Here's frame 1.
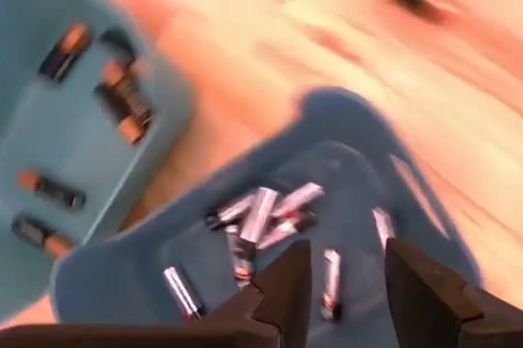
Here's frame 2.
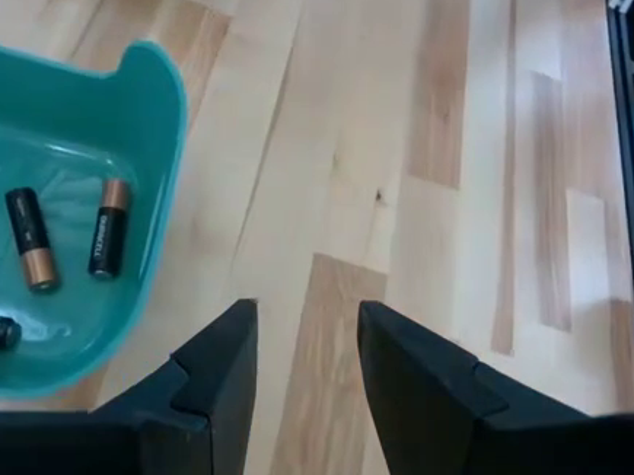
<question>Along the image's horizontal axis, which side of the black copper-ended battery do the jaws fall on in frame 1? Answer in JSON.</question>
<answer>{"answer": "right"}</answer>
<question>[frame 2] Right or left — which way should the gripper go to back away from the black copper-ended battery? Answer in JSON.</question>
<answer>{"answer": "right"}</answer>
